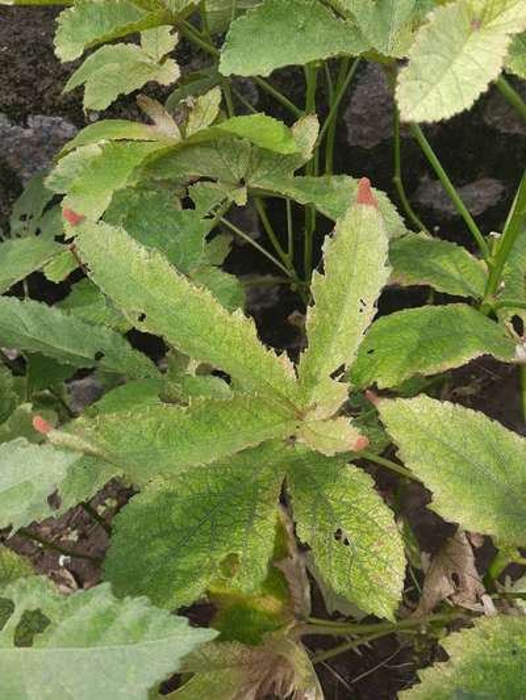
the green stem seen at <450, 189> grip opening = 5mm
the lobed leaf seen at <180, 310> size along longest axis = 125mm
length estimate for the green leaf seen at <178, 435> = 110mm
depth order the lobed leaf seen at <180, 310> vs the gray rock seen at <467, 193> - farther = The gray rock
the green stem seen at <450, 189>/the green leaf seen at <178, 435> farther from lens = The green stem
